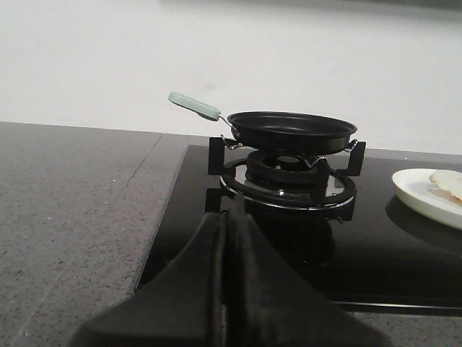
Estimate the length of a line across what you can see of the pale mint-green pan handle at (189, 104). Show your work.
Real size ≈ 6.2 cm
Opposite edges: (169, 96), (219, 117)
Size in the image = √((219 − 169)² + (117 − 96)²) = 54 px
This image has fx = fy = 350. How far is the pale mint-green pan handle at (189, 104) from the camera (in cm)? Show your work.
Distance from the camera = focal length × real size / size in the image = 350 × 6.2 / 54 = 40.2 cm
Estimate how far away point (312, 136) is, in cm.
38.1
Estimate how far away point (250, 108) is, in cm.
72.3
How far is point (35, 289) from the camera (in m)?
0.25
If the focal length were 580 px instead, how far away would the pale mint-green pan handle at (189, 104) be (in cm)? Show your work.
Distance from the camera = focal length × real size / size in the image = 580 × 6.2 / 54 = 66.6 cm
